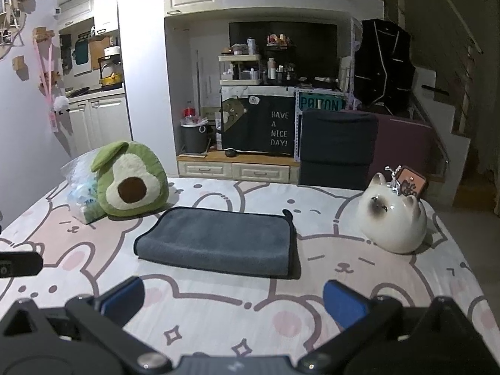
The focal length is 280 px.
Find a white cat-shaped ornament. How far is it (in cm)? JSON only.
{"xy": [393, 220], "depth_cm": 47.6}
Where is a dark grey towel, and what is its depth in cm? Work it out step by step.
Pixel: (242, 243)
Opposite edges: (136, 239), (296, 244)
Apparent size = √((296 − 136)² + (244 − 239)²) = 160 px
Actual size ≈ 30.8 cm
Distance from the camera = focal length × actual size ÷ apparent size = 280 × 30.8 ÷ 160 = 53.9 cm
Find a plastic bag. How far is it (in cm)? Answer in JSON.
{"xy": [82, 190], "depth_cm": 61.8}
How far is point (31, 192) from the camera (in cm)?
100.9
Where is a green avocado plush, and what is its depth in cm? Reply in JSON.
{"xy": [132, 178], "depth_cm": 62.1}
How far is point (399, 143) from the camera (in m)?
1.664
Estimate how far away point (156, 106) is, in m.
2.191
